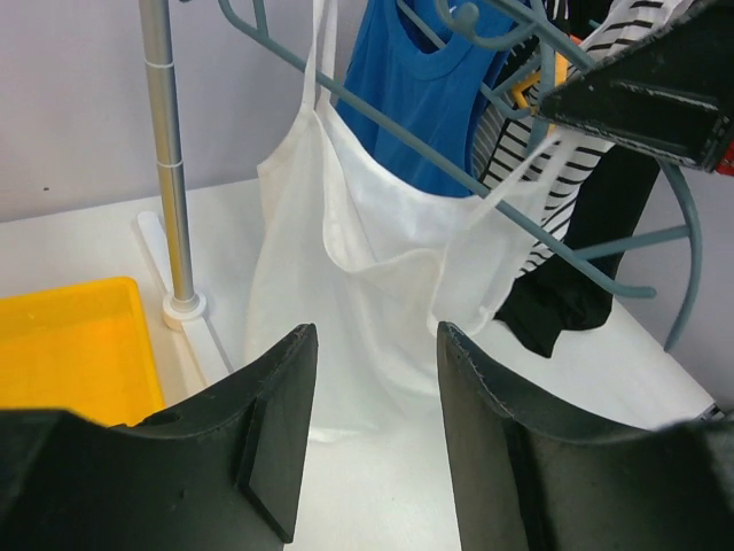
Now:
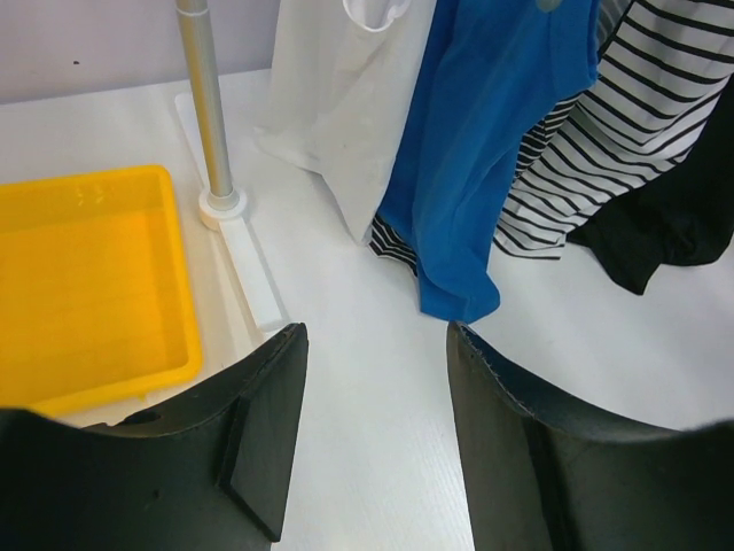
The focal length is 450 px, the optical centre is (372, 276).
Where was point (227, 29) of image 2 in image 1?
[185, 157]
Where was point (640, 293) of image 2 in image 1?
[548, 356]
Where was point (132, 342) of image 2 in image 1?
hidden
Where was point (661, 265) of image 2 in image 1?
[562, 331]
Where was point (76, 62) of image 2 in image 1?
[46, 188]
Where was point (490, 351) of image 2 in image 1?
on the gripper
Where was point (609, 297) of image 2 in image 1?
[524, 362]
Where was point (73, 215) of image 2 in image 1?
[45, 325]
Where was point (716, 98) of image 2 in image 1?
[571, 204]
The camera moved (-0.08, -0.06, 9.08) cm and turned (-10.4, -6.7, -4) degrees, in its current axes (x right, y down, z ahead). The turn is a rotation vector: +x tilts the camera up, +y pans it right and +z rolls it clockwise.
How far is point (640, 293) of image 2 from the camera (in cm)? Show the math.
In image 1: (548, 356)
Lens distortion: small
With the camera's turn undone = (548, 356) rotated by (10.4, 6.7, 4) degrees = (604, 290)
Disparity in x = 604 − 640 = -36 px
Pixels from centre = 604 − 372 = 232 px
Depth = (focal length × move right − pixels from centre × move ahead) / disparity = (450 × (-0.08) − 232 × 9.08) / (-36) = (-36 − 2106.56) / (-36) = -2142.56 / (-36) = 59.5 cm
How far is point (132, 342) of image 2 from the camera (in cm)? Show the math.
In image 1: hidden, so can't triangulate
Depth ≈ 45.6 cm
